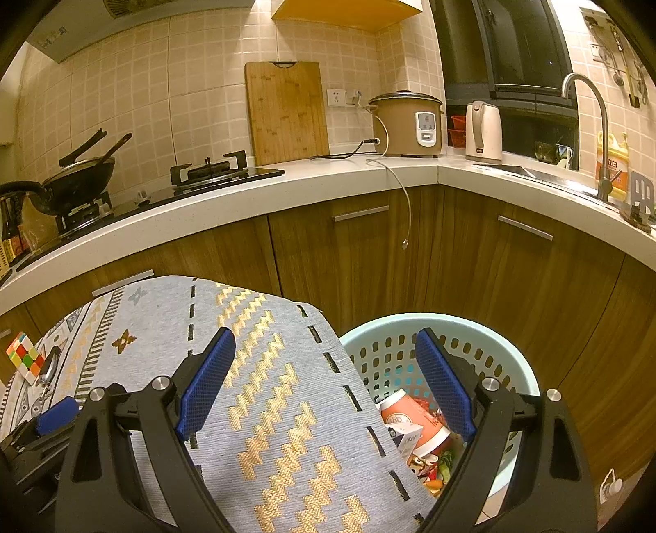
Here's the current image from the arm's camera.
**Question:** Where along the depth axis is the spot at pixel (148,163), counting from the camera?
**Answer:** About 70.4 cm from the camera.

**Question:** Which one's further back, the spot at pixel (224,229) or the spot at pixel (258,469)?
**Answer:** The spot at pixel (224,229) is farther.

**Question:** Please report the distance between the lens and the spot at pixel (344,71).
**Answer:** Approximately 89.3 cm.

**Question:** I need to know: is the spot at pixel (373,361) nearer the camera than the spot at pixel (301,476) is?
**Answer:** no

